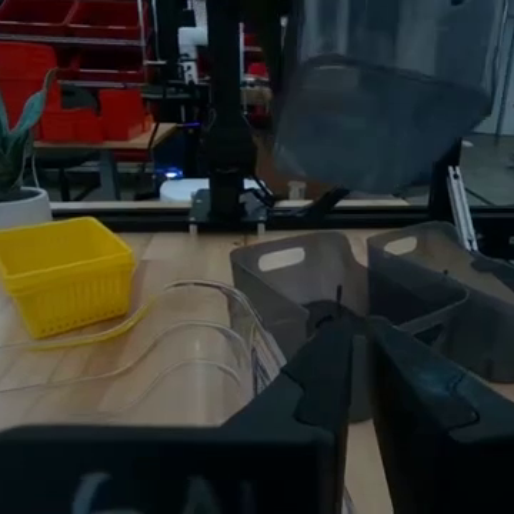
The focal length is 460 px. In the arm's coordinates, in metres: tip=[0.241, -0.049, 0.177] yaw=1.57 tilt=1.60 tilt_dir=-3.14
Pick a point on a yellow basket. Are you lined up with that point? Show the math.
Yellow basket: at (80, 270)
Where the gripper would land if it went straight down: below the picture
Error right in the picture ≈ -0.235 m
Error up in the picture ≈ 0.306 m
Picture right, in the arm's axes = (cos(yaw), sin(yaw)) = (cos(1.57), sin(1.57)) = (0.001, 1.000)
Picture up, in the arm's axes = (-sin(yaw), cos(yaw)) = (-1.000, 0.001)
Move = error right · picture right + error up · picture up = -0.235 · (0.001, 1.000) + 0.306 · (-1.000, 0.001) = (-0.306, -0.235) m
Goal = tip + move = (0.241, -0.049) + (-0.306, -0.235) = (-0.065, -0.284) m
Length of the move = √((-0.306)² + (-0.235)²) = 0.386 m
Lined up (within 0.02 m)? 0.386 ≥ 0.02, so no
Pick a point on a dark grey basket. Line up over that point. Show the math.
Dark grey basket: at (301, 279)
Where the gripper would land if it went straight down: below the picture
Error right in the picture ≈ -0.031 m
Error up in the picture ≈ 0.387 m
Picture right, in the arm's axes = (cos(yaw), sin(yaw)) = (cos(1.57), sin(1.57)) = (0.001, 1.000)
Picture up, in the arm's axes = (-sin(yaw), cos(yaw)) = (-1.000, 0.001)
Move = error right · picture right + error up · picture up = -0.031 · (0.001, 1.000) + 0.387 · (-1.000, 0.001) = (-0.387, -0.031) m
Goal = tip + move = (0.241, -0.049) + (-0.387, -0.031) = (-0.146, -0.080) m
Length of the move = √((-0.387)² + (-0.031)²) = 0.388 m
Lined up before the move (within 0.02 m)? 0.388 ≥ 0.02, so no
